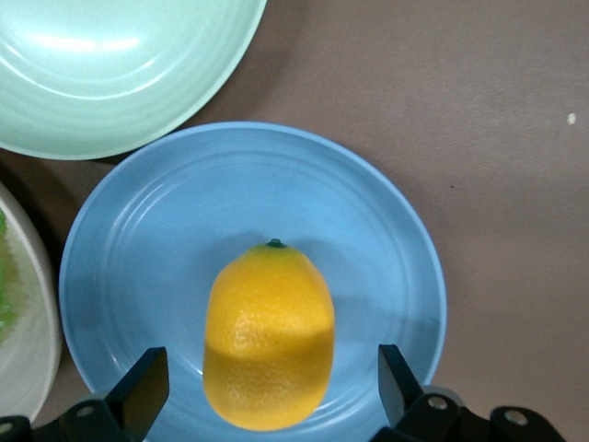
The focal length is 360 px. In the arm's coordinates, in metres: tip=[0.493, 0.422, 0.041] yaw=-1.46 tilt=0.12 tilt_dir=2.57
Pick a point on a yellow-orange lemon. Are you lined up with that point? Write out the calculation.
Yellow-orange lemon: pixel (269, 336)
Going straight down, the gripper lands at: (273, 352)
Gap right in the picture ≈ 0.001 m
Gap up in the picture ≈ 0.019 m
Picture right, in the arm's axes = (cos(yaw), sin(yaw)) = (cos(-1.46), sin(-1.46)) = (0.111, -0.994)
Picture up, in the arm's axes = (-sin(yaw), cos(yaw)) = (0.994, 0.111)
Move = gap right × picture right + gap up × picture up = 0.001 × (0.111, -0.994) + 0.019 × (0.994, 0.111) = (0.019, 0.001) m
Target = tip + move = (0.493, 0.422) + (0.019, 0.001) = (0.512, 0.423) m
Length of the move = √(0.019² + 0.001²) = 0.019 m
Lined up (within 0.02 m)? 0.019 < 0.02, so yes
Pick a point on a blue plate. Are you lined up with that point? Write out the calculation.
Blue plate: pixel (368, 230)
Going straight down, the gripper lands at: (273, 352)
Gap right in the picture ≈ 0.045 m
Gap up in the picture ≈ 0.051 m
Picture right, in the arm's axes = (cos(yaw), sin(yaw)) = (cos(-1.46), sin(-1.46)) = (0.111, -0.994)
Picture up, in the arm's axes = (-sin(yaw), cos(yaw)) = (0.994, 0.111)
Move = gap right × picture right + gap up × picture up = 0.045 × (0.111, -0.994) + 0.051 × (0.994, 0.111) = (0.056, -0.039) m
Target = tip + move = (0.493, 0.422) + (0.056, -0.039) = (0.549, 0.383) m
Length of the move = √(0.056² + (-0.039)²) = 0.068 m
Lined up (within 0.02 m)? 0.068 ≥ 0.02, so no
